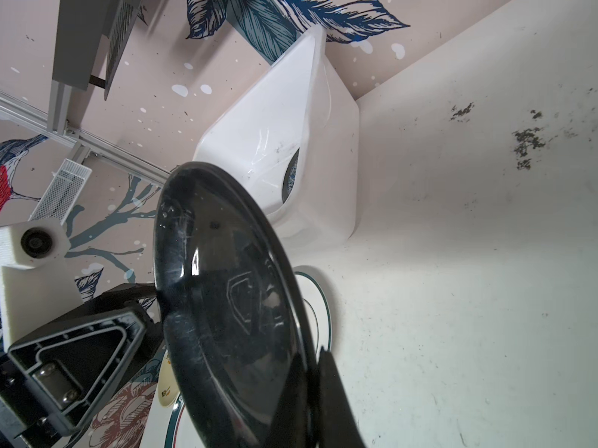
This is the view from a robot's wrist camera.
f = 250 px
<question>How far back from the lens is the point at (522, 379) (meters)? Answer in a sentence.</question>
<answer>The depth of the point at (522, 379) is 0.198 m.</answer>
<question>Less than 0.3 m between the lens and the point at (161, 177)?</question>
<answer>nope</answer>
